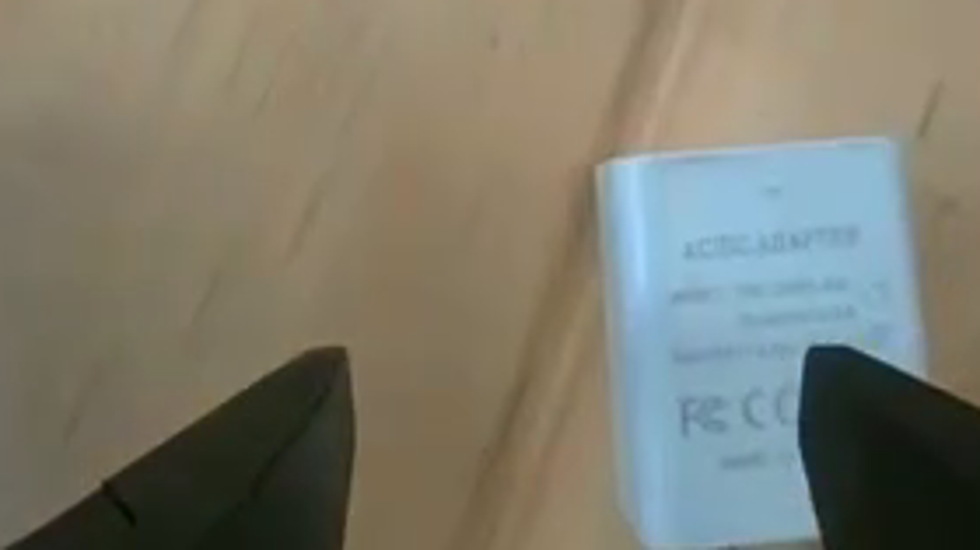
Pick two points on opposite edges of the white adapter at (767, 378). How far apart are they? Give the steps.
True size ≈ 4.7 cm
Edge pixels: (751, 150), (780, 541)
Size in the image = √((780 - 751)² + (541 - 150)²) = 392 px
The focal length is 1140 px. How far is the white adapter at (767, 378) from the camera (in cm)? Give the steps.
Depth = focal length · true size / size in the image = 1140 · 4.7 / 392 = 13.7 cm
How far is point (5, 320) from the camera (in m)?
0.148
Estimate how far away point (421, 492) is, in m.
0.150
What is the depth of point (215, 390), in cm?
14.9
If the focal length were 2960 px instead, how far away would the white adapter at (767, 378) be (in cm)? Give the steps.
Depth = focal length · true size / size in the image = 2960 · 4.7 / 392 = 35.5 cm
